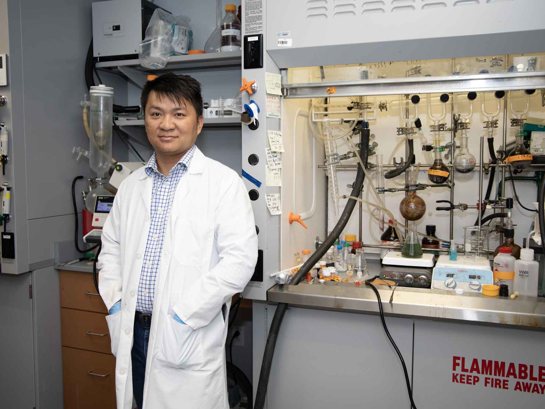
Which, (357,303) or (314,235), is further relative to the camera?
(314,235)

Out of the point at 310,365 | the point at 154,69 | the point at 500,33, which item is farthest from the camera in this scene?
the point at 154,69

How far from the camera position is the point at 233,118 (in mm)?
2282

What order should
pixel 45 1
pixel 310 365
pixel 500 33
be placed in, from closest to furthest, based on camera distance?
pixel 500 33 < pixel 310 365 < pixel 45 1

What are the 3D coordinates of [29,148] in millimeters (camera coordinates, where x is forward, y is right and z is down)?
(2183, -1242, -286)

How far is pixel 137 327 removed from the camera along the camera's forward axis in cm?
153

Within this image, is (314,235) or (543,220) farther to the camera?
(314,235)

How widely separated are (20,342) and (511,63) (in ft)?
9.39

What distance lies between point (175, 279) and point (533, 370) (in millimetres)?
1326

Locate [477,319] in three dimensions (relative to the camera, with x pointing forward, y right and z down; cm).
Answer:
(150, 73, 41)

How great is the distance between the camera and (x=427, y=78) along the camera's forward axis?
5.38ft

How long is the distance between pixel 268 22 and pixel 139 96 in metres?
1.55

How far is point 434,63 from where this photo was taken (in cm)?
206

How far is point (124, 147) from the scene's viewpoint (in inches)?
116

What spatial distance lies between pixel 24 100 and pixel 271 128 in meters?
1.32

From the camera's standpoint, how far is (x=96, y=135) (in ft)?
8.21

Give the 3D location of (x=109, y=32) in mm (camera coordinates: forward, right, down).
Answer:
(2518, -963, -1019)

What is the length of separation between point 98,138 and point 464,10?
2.01 metres

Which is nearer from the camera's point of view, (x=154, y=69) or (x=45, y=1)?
(x=45, y=1)

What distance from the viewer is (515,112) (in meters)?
2.04

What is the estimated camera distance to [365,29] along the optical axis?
1568mm

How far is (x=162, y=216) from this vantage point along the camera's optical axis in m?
1.51

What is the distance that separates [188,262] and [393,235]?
125 cm
